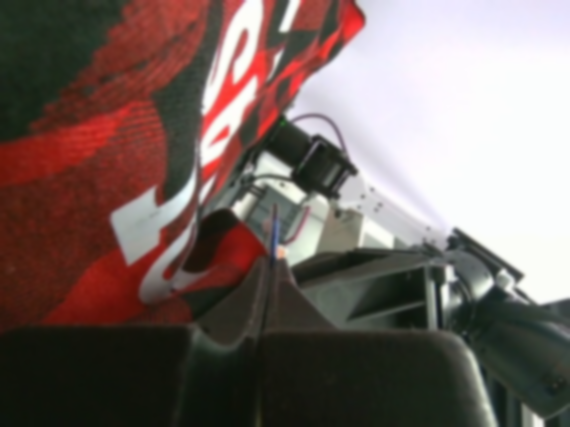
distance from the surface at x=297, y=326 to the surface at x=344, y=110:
80.9 cm
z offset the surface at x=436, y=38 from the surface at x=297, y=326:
57.3 cm
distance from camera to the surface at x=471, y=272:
26.6 cm
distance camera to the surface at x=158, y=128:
6.4 cm
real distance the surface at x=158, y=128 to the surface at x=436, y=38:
73.2 cm
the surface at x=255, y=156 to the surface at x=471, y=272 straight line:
37.3 cm
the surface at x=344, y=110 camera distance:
82.4 cm
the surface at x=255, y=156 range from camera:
55.3 cm
